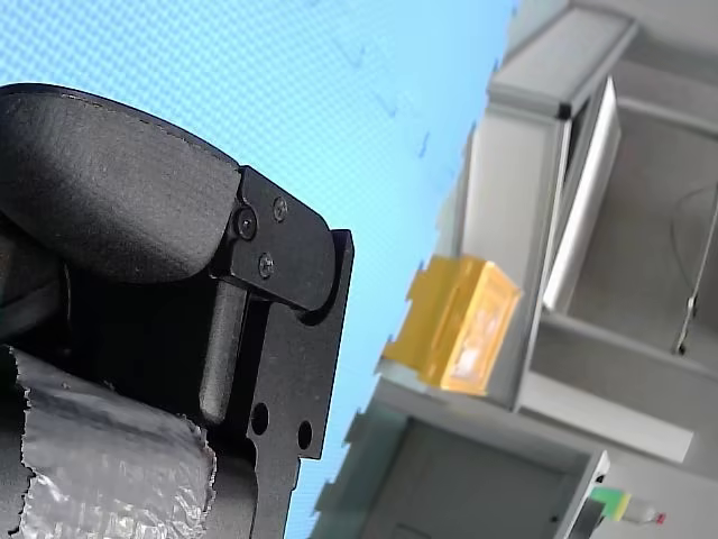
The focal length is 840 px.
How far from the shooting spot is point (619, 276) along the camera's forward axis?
93.58 inches

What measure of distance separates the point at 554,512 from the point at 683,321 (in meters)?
1.01

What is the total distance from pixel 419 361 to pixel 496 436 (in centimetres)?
21.2

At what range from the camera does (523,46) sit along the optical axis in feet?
6.72

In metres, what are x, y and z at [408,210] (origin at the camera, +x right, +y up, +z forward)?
(0.052, 0.011, 0.472)

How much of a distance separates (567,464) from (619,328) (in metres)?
0.99

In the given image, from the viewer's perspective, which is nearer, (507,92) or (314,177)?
(314,177)

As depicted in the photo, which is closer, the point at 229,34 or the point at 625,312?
the point at 229,34

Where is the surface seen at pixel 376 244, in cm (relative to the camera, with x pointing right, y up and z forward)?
(3.2, -0.7, 44.7)

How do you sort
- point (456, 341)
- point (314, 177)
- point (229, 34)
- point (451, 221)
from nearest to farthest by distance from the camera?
point (229, 34), point (314, 177), point (456, 341), point (451, 221)

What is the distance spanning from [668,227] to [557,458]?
1123mm

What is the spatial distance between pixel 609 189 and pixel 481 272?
1124mm

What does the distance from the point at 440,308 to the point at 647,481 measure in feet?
3.60

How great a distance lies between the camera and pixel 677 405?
221.0 centimetres

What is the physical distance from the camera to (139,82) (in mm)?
244

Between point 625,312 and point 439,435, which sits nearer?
point 439,435

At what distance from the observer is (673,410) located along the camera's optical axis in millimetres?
2213

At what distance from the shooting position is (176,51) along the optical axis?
25.3cm

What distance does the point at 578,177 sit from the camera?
203.3 centimetres

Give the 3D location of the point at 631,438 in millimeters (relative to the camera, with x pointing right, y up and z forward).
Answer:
(919, -611, 2205)

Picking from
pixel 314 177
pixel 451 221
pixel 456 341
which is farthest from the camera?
pixel 451 221

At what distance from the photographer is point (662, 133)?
2374 mm

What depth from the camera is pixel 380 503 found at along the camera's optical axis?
181.1 cm
